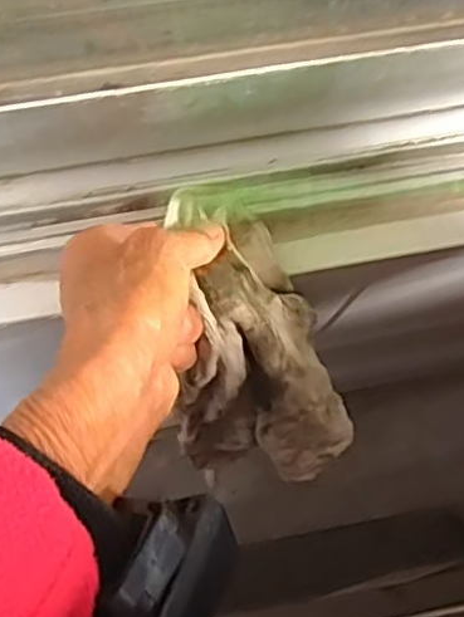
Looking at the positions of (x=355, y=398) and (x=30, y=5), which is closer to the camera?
(x=30, y=5)

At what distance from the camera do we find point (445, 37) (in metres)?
0.32

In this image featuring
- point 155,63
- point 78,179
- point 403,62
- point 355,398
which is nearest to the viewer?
point 155,63

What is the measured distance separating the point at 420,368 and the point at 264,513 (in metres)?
0.36

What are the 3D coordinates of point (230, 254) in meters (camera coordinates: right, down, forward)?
(-0.001, -0.027, 0.346)

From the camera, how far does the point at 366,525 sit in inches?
44.15

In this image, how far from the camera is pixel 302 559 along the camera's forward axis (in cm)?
113.4

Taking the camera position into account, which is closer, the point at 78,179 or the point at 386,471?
the point at 78,179

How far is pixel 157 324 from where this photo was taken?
26.9 cm

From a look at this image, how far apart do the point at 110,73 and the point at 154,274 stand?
0.09 metres

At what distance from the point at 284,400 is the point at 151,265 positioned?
0.13 meters

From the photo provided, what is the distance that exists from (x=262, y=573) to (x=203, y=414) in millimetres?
795

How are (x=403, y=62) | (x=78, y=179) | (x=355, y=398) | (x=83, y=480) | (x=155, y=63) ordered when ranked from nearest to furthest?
(x=83, y=480) < (x=155, y=63) < (x=403, y=62) < (x=78, y=179) < (x=355, y=398)

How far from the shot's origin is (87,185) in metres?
0.36

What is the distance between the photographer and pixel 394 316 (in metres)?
0.69

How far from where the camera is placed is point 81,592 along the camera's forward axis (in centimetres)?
22.1

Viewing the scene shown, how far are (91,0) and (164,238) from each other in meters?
0.19

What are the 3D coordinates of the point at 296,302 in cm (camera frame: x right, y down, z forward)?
(3.2, -0.4, 37.1)

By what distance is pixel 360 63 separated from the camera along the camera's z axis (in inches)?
12.78

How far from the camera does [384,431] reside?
50.59 inches

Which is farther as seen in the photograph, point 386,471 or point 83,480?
point 386,471

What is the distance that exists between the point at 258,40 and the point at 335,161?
0.09m

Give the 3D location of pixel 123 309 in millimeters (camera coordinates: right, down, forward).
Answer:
(-40, 0, 264)
